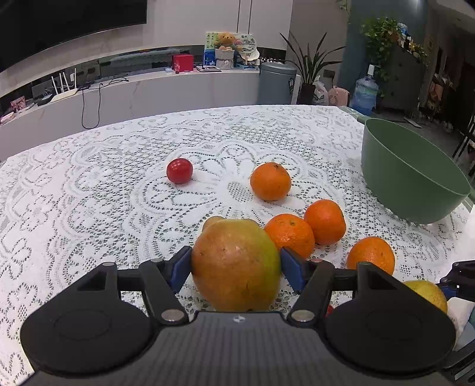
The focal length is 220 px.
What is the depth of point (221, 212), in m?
0.238
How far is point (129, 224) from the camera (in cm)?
21.5
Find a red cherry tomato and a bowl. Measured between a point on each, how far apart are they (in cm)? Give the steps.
Red cherry tomato: at (180, 168), depth ≈ 25.3 cm
Bowl: at (409, 175), depth ≈ 18.7 cm
Offset in the image plane ≈ 25.5 cm
Depth offset = 25.3 - 18.7 = 6.6 cm
Distance = sqrt(offset in the image plane^2 + depth offset^2) = sqrt(25.5^2 + 6.6^2) = 26.3 cm
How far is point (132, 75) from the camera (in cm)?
125.5
